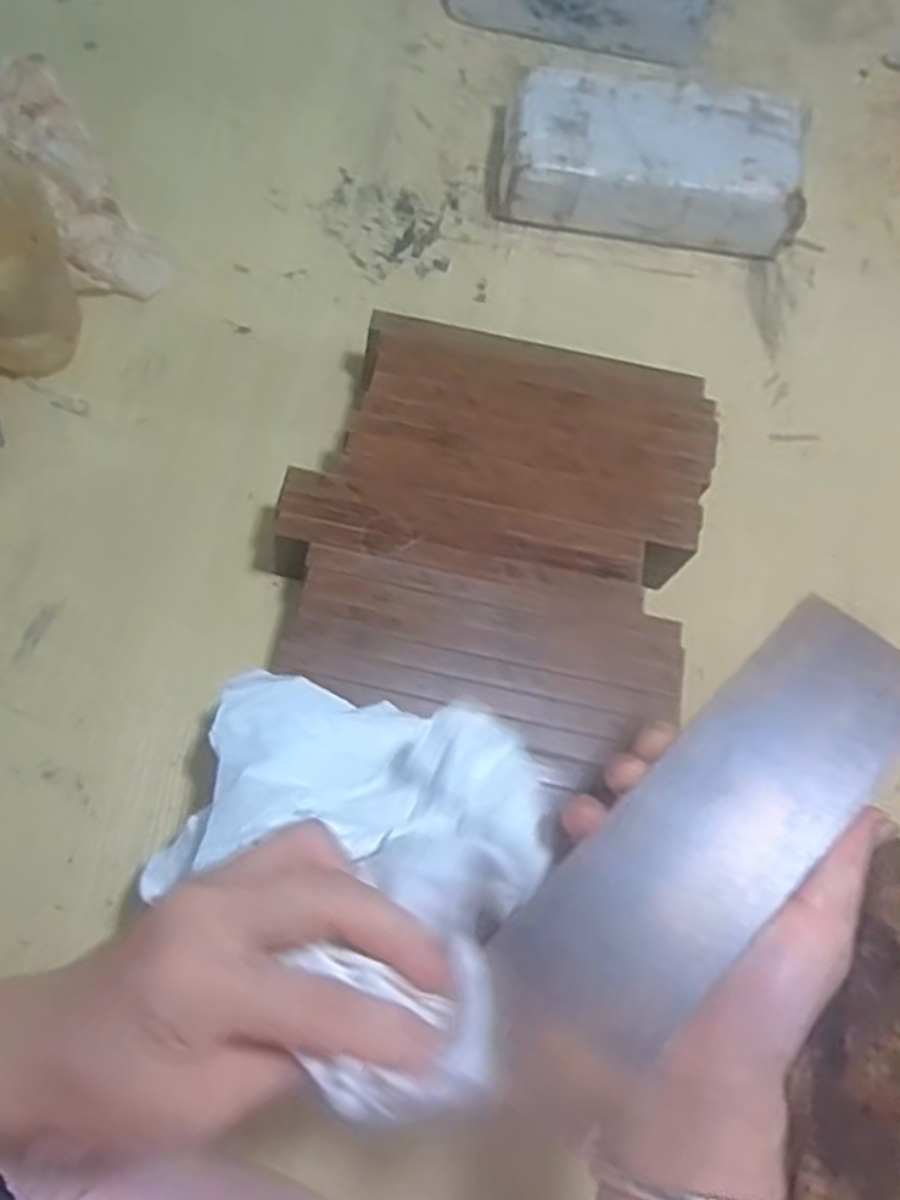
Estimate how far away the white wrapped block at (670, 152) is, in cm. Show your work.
Edges: (499, 142), (802, 185)
True size: about 22.6 cm
Size in the image = sqrt((802 - 499)^2 + (185 - 142)^2) = 306 px
Focal length: about 900 px
Distance = focal length * true size / size in the image = 900 * 22.6 / 306 = 66.5 cm
